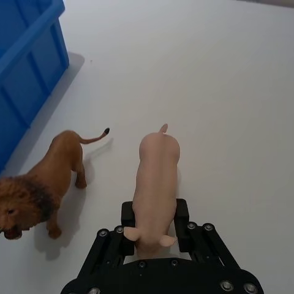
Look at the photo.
In the depth comparison of the pig doll @ column 157, row 166 and pixel column 119, row 191, the closer one is the pig doll @ column 157, row 166.
The estimated depth of pixel column 150, row 211 from the camera is 6 in.
A string stretched from the pig doll @ column 157, row 166 to pixel column 41, row 254 would measure 4 in.
The distance from the camera to pixel column 36, row 211 is 5 in.
From where the picture was taken, pixel column 150, row 136 is about 7 in away.
Of pixel column 204, row 184 and pixel column 41, row 254, the more distant from the viewpoint is pixel column 204, row 184.
